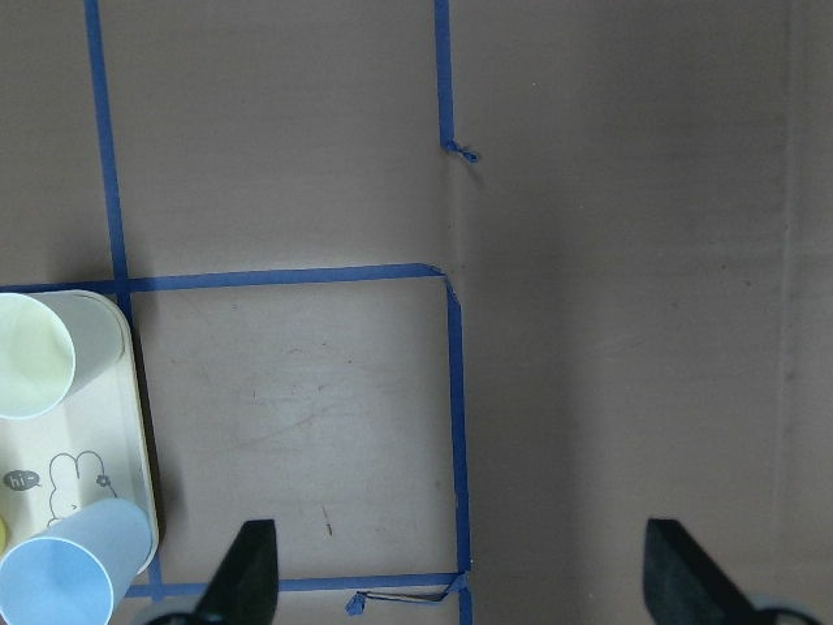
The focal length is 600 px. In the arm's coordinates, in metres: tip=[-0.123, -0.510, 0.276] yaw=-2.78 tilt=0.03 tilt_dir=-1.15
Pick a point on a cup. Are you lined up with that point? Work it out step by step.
Cup: pixel (68, 576)
Going straight down, the gripper lands at: (440, 360)
Offset right in the image ≈ -0.273 m
Offset up in the image ≈ -0.149 m
Image right, in the arm's axes = (cos(yaw), sin(yaw)) = (cos(-2.78), sin(-2.78)) = (-0.935, -0.354)
Image up, in the arm's axes = (-sin(yaw), cos(yaw)) = (0.354, -0.935)
Move = offset right × image right + offset up × image up = -0.273 × (-0.935, -0.354) + (-0.149) × (0.354, -0.935) = (0.203, 0.236) m
New position = tip + move = (-0.123, -0.510) + (0.203, 0.236) = (0.080, -0.274) m
Distance to move = √(0.203² + 0.236²) = 0.311 m
Lined up (within 0.02 m)? 0.311 ≥ 0.02, so no
